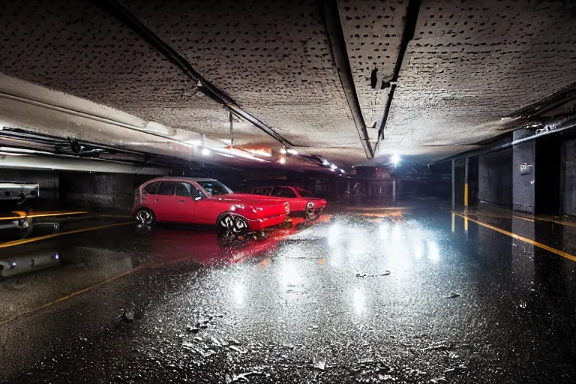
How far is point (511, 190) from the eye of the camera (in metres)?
15.1

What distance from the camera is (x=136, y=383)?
90.7 inches

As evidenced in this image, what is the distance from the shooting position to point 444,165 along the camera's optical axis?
28.2 m

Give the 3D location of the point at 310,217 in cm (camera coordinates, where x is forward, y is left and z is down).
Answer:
(1319, -93, 105)

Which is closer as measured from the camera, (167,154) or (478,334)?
(478,334)

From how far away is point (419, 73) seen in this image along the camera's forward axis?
4.17 metres

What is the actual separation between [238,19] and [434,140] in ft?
31.4

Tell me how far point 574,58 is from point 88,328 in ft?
20.3

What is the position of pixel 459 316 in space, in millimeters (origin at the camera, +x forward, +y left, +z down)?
(3320, -1805, 1308)

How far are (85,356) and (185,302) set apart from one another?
4.10 ft

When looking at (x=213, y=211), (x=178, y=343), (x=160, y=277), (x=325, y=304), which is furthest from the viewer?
(x=213, y=211)

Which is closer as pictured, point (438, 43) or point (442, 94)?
point (438, 43)

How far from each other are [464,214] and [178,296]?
13.2 metres

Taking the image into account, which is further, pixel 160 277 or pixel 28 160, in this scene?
pixel 28 160

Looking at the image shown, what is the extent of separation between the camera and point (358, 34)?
10.2ft

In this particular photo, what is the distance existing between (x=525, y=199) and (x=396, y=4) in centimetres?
1256

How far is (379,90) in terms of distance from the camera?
4789 mm

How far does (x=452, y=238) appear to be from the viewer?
25.4 ft

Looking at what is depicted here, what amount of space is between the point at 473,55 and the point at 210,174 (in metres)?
23.1

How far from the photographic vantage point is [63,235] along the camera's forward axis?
27.6 ft

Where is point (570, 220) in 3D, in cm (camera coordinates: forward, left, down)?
(1030, -923, 92)

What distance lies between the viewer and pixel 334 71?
4125mm

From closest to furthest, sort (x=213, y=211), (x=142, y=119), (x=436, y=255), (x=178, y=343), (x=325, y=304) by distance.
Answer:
(x=178, y=343) → (x=325, y=304) → (x=436, y=255) → (x=142, y=119) → (x=213, y=211)
